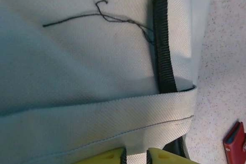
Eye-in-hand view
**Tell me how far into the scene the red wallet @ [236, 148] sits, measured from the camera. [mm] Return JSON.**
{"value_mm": 333}

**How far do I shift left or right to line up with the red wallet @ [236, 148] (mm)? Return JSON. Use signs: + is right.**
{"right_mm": 208}

